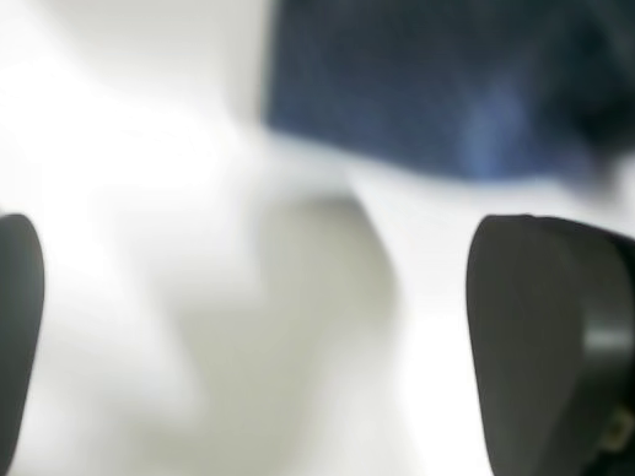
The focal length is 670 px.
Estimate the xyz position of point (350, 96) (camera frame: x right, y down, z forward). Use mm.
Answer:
(7, -32, 158)

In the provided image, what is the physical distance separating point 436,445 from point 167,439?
0.05m

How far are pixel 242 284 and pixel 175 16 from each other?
0.07 metres

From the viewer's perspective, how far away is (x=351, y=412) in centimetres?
13.0

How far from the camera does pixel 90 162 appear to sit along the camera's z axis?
0.458 feet

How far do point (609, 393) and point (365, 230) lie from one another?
0.08m

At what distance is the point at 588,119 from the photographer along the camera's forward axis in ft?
0.55

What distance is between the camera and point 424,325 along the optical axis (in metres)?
0.14

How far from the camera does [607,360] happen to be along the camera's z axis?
72mm

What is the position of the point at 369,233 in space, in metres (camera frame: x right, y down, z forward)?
(0.011, -0.001, 0.146)

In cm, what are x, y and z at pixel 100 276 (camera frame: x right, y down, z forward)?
(-4.3, 0.8, 13.0)

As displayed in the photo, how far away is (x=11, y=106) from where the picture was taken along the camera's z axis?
0.14 metres

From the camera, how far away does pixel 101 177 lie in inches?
5.46

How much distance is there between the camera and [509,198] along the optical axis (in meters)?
0.16

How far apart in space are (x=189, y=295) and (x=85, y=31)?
2.63 inches

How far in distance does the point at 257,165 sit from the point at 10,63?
0.191 feet

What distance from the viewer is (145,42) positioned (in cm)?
15.4
